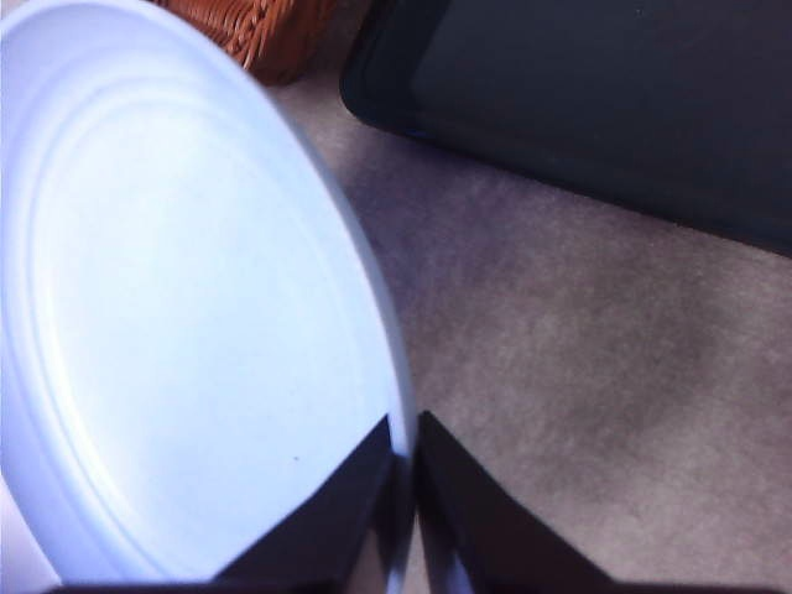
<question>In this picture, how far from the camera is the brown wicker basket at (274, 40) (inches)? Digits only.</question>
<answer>10.2</answer>
